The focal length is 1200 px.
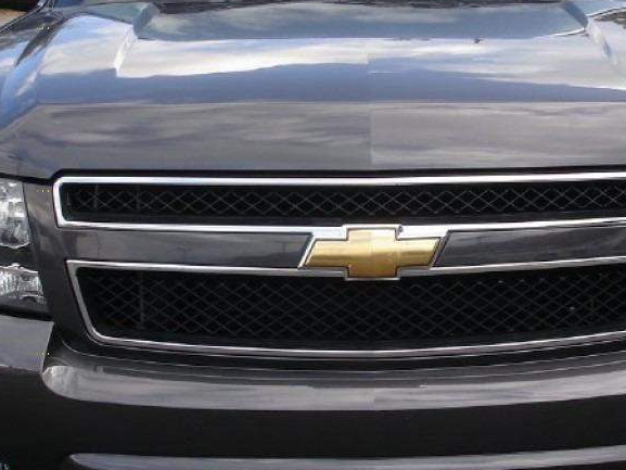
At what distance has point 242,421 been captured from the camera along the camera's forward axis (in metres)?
2.26

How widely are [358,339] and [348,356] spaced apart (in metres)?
0.05

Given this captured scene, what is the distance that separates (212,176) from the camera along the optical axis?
7.63ft

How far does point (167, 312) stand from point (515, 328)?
0.70 metres

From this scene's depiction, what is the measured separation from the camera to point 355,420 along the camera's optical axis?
7.36 feet

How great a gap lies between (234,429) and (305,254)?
0.36 metres

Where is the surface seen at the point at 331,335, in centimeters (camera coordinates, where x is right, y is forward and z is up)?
(4, 238, -20)

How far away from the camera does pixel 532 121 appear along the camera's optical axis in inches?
93.2

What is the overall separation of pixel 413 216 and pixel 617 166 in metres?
0.41

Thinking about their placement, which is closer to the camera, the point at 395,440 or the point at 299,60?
the point at 395,440

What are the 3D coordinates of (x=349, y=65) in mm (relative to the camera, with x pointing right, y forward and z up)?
(80, 2587, 366)

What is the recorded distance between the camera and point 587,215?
2334 mm

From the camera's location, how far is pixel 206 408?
7.45 feet

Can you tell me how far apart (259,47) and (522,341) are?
94 cm

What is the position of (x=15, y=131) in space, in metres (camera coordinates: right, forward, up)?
(-0.61, 2.48, 0.21)

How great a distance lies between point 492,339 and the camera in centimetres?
238

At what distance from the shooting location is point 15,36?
3135 millimetres

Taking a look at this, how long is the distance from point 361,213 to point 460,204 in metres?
0.19

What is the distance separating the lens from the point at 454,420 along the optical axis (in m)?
2.25
